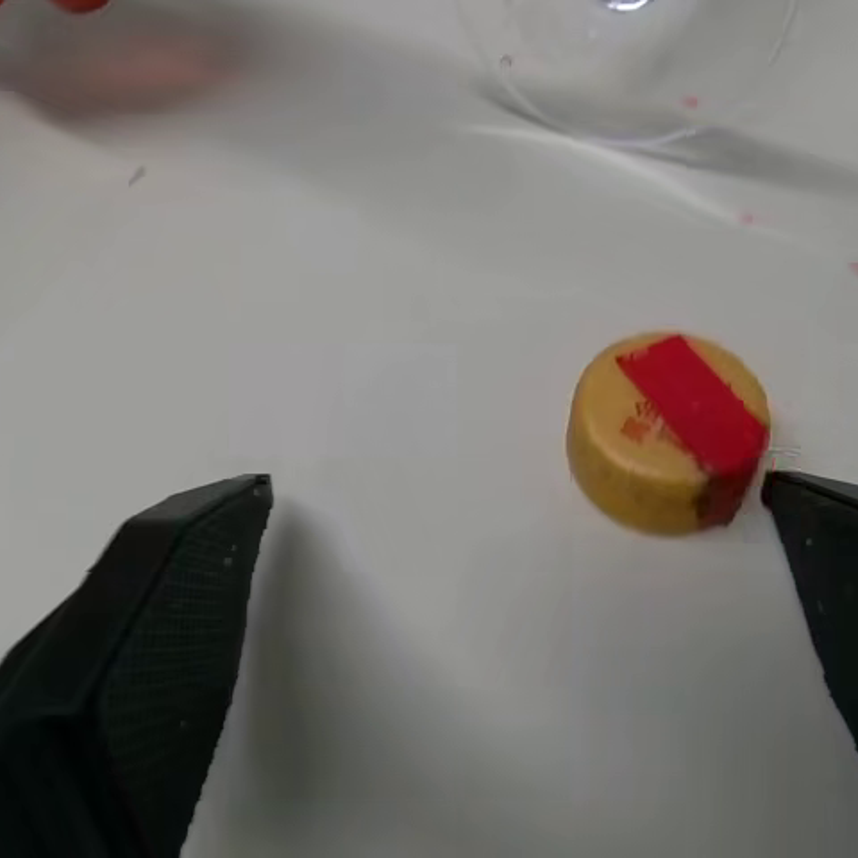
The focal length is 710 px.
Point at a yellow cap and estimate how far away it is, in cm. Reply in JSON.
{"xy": [649, 481], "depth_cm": 9.8}
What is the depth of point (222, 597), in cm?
8.3
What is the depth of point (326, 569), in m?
0.106
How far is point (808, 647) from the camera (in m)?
0.096
